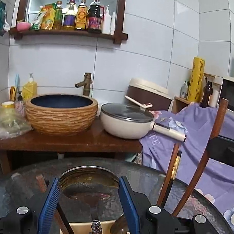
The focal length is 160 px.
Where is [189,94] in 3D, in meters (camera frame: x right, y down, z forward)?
(0.574, -0.188, 1.157)

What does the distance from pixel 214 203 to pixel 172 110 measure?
88.1cm

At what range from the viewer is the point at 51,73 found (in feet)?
3.174

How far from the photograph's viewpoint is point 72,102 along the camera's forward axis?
0.935 m

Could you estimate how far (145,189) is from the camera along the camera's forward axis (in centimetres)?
46.8

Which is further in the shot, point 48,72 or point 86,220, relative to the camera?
point 48,72

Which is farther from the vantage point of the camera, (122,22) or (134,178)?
(122,22)

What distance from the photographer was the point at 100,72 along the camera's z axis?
3.492ft

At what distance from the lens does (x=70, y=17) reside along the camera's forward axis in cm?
80.7

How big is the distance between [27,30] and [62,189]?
1008 millimetres

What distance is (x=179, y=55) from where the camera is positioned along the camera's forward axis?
1.190 metres

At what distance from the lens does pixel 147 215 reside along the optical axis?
71 mm

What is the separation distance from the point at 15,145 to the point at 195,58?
4.287ft

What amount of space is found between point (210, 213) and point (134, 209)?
0.498 metres

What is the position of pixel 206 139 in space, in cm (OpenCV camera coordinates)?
(53.1, 11.2, 82.5)

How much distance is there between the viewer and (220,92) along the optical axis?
0.931m

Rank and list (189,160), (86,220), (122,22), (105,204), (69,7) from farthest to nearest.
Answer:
(122,22) > (69,7) > (189,160) > (105,204) > (86,220)
